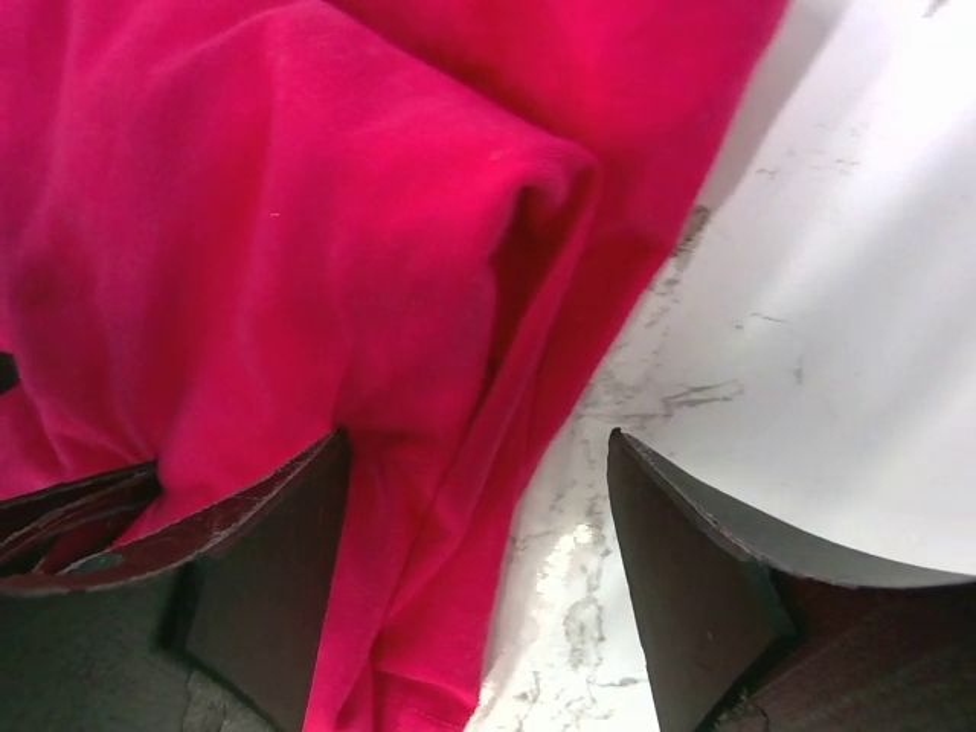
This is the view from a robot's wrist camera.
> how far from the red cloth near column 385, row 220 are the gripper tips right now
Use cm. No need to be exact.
About 6cm
